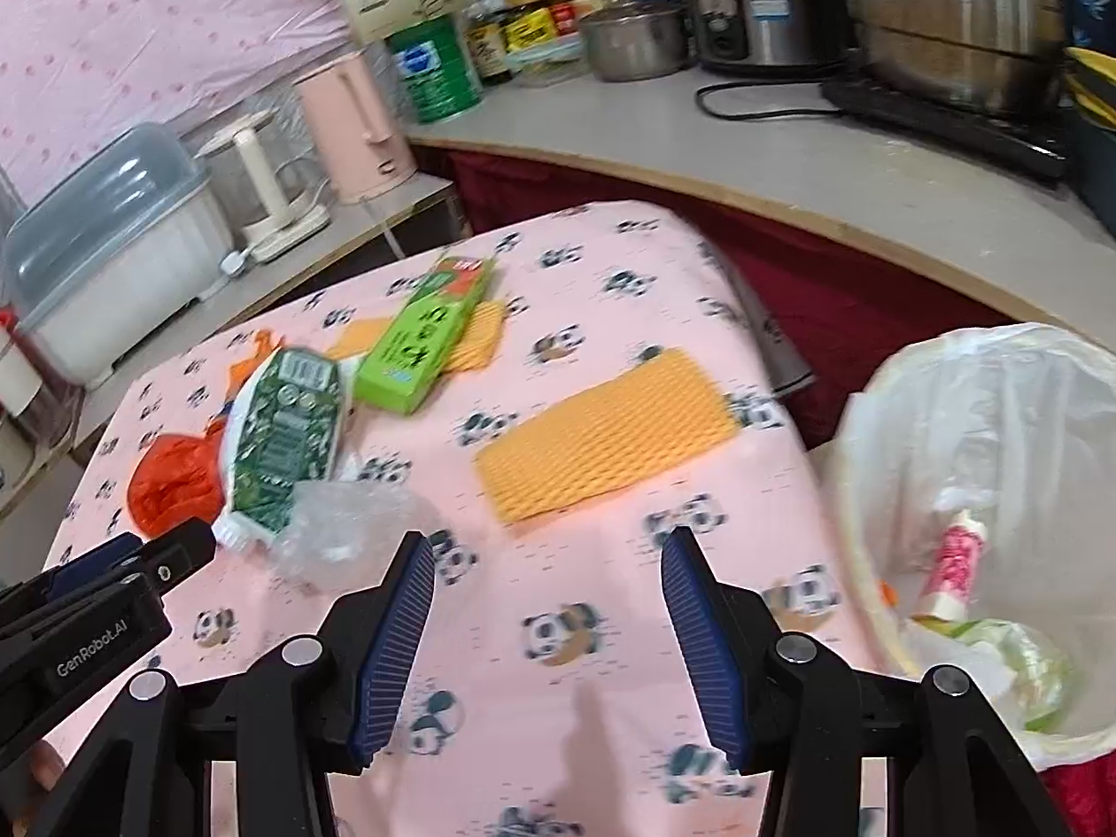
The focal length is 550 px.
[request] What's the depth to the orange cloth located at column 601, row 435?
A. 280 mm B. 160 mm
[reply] A
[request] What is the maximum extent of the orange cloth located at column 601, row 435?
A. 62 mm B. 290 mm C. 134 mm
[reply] C
